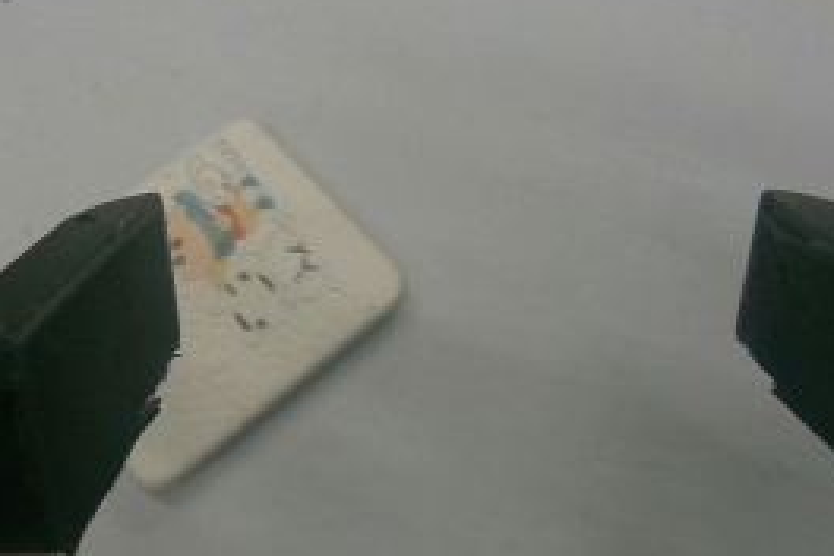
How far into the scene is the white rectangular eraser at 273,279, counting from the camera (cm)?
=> Around 13.0 cm.
